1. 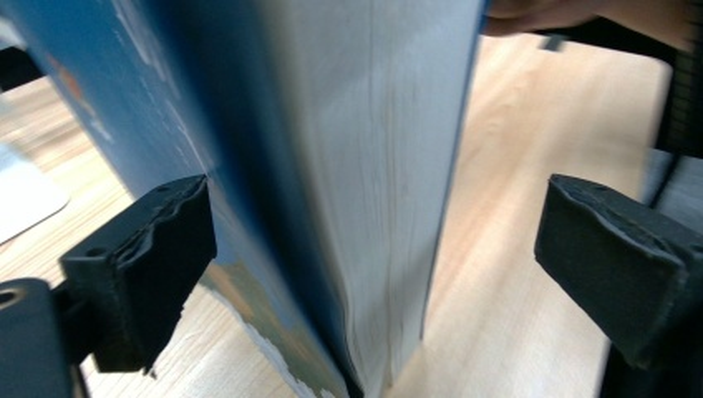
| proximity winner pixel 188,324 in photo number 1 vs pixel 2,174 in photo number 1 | Pixel 188,324 in photo number 1. |
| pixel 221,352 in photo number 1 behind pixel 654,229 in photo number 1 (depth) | 131 mm. |
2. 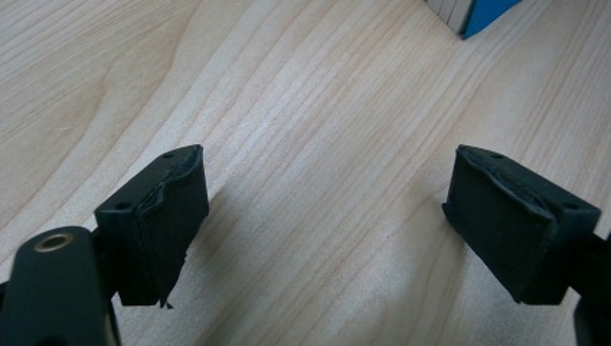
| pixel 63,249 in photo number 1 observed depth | 244 mm. |
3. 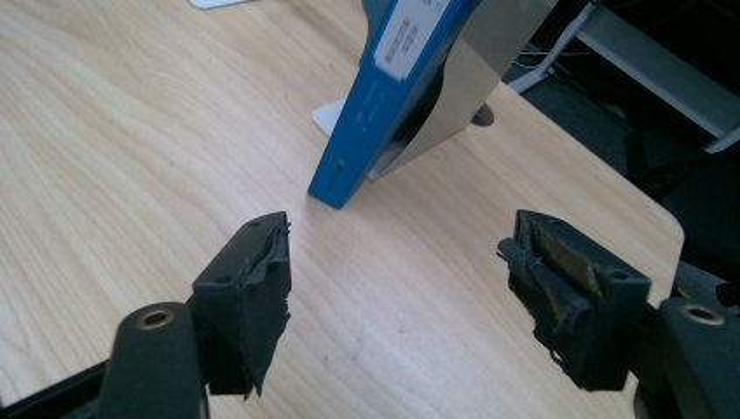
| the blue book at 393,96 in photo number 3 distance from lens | 190 mm. |
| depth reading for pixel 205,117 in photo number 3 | 289 mm. |
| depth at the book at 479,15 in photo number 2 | 126 mm. |
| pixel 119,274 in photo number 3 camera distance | 211 mm. |
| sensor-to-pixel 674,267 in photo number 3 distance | 364 mm. |
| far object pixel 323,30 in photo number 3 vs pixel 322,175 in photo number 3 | Pixel 323,30 in photo number 3. |
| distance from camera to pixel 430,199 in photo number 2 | 103 mm. |
